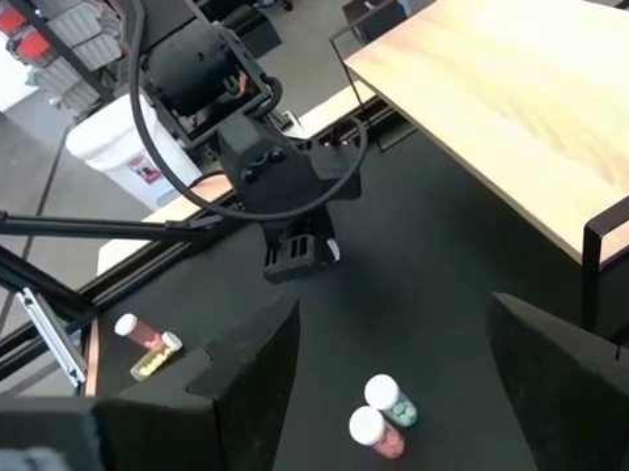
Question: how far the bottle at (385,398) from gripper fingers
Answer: 237 millimetres.

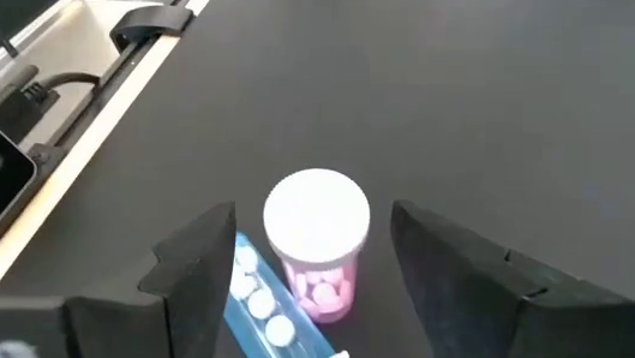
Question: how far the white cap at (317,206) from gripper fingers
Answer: 11 millimetres.

